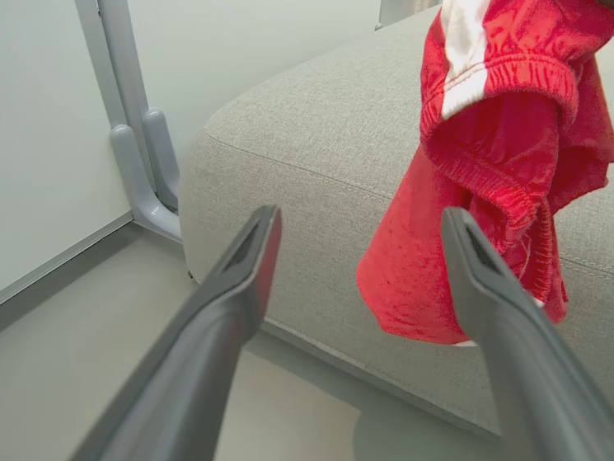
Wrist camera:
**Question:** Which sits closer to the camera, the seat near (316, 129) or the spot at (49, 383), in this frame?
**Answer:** The seat near (316, 129).

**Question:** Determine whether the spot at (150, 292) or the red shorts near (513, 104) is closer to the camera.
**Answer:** The red shorts near (513, 104).

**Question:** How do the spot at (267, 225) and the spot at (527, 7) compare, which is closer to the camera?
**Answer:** The spot at (267, 225).

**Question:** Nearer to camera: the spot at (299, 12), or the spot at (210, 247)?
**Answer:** The spot at (210, 247).

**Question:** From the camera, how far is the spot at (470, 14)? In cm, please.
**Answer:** About 16.5 centimeters.

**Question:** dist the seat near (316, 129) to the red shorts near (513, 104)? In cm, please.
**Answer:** About 28.2 centimeters.

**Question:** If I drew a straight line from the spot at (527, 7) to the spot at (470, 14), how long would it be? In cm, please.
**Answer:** About 2.4 centimeters.

